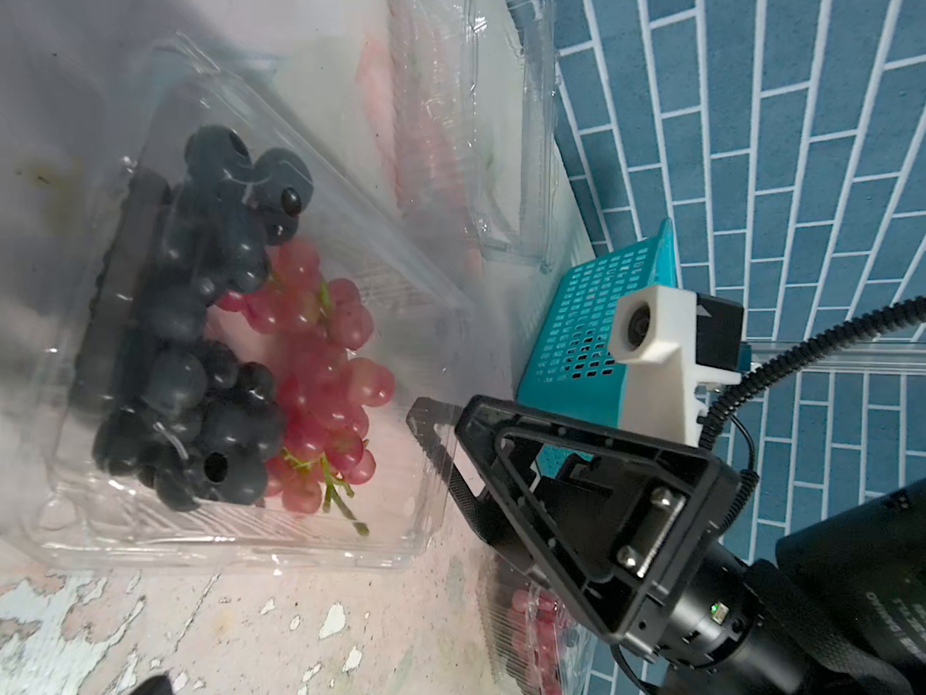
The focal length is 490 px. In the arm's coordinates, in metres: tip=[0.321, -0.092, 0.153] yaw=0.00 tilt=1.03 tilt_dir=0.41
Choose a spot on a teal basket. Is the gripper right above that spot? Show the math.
Teal basket: at (575, 380)
Spot straight below the gripper: (82, 524)
Gap right in the image ≈ 0.360 m
Gap up in the image ≈ 0.023 m
Image right, in the arm's axes = (cos(yaw), sin(yaw)) = (cos(0.00), sin(0.00)) = (1.000, 0.000)
Image up, in the arm's axes = (-sin(yaw), cos(yaw)) = (0.000, 1.000)
Move = gap right × image right + gap up × image up = 0.360 × (1.000, 0.000) + 0.023 × (0.000, 1.000) = (0.360, 0.023) m
New position = tip + move = (0.321, -0.092) + (0.360, 0.023) = (0.681, -0.069) m
Distance to move = √(0.360² + 0.023²) = 0.361 m
Lined up (within 0.02 m)? 0.361 ≥ 0.02, so no
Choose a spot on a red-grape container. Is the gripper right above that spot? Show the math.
Red-grape container: at (250, 335)
Spot straight below the gripper: (82, 524)
Gap right in the image ≈ 0.045 m
Gap up in the image ≈ 0.061 m
Image right, in the arm's axes = (cos(yaw), sin(yaw)) = (cos(0.00), sin(0.00)) = (1.000, 0.000)
Image up, in the arm's axes = (-sin(yaw), cos(yaw)) = (0.000, 1.000)
Move = gap right × image right + gap up × image up = 0.045 × (1.000, 0.000) + 0.061 × (0.000, 1.000) = (0.045, 0.061) m
New position = tip + move = (0.321, -0.092) + (0.045, 0.061) = (0.366, -0.031) m
Distance to move = √(0.045² + 0.061²) = 0.076 m
Lined up (within 0.02 m)? 0.076 ≥ 0.02, so no
